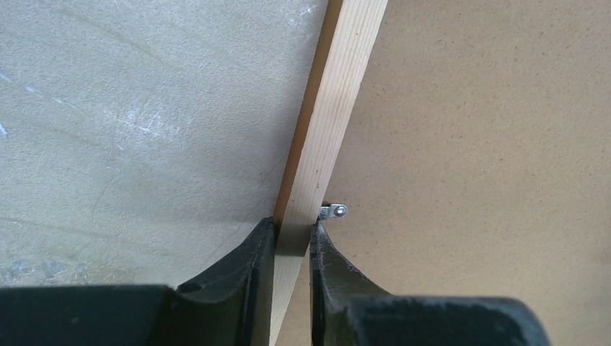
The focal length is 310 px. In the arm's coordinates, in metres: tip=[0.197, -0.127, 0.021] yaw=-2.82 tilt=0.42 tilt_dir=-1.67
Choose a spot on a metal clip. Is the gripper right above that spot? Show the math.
Metal clip: pixel (331, 210)
Spot straight below the gripper: (293, 226)
Error right in the image: about 0.021 m
Error up in the image: about 0.003 m
Image right, in the arm's axes = (cos(yaw), sin(yaw)) = (cos(-2.82), sin(-2.82)) = (-0.949, -0.316)
Image up, in the arm's axes = (-sin(yaw), cos(yaw)) = (0.316, -0.949)
Move = error right * image right + error up * image up = 0.021 * (-0.949, -0.316) + 0.003 * (0.316, -0.949) = (-0.019, -0.009) m
Goal = tip + move = (0.197, -0.127) + (-0.019, -0.009) = (0.178, -0.136) m
Length of the move = sqrt((-0.019)^2 + (-0.009)^2) = 0.021 m
Lined up (within 0.02 m)? 0.021 >= 0.02, so no
